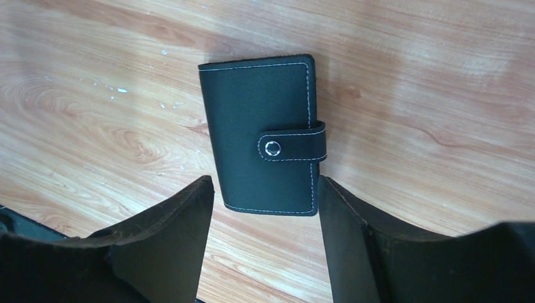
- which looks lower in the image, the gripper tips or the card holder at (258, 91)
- The gripper tips
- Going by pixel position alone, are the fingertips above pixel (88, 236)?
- Yes
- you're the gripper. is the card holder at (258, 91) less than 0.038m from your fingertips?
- No
